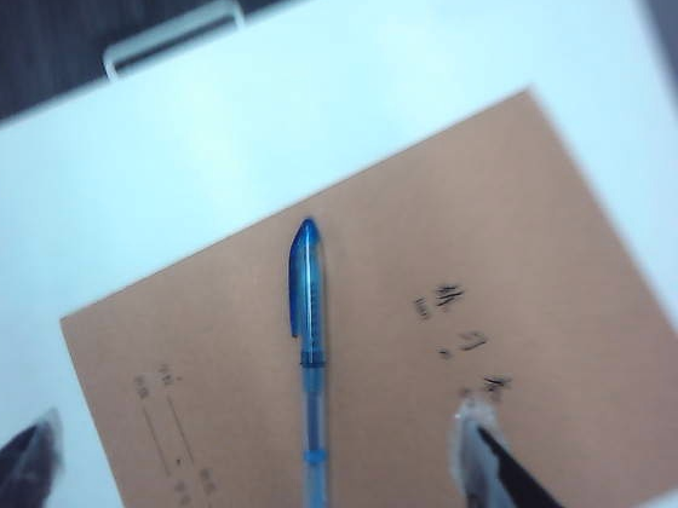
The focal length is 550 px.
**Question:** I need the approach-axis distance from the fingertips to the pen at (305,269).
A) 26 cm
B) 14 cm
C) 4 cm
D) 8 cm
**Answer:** B

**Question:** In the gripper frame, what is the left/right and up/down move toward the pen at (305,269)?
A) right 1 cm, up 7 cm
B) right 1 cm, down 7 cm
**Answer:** B

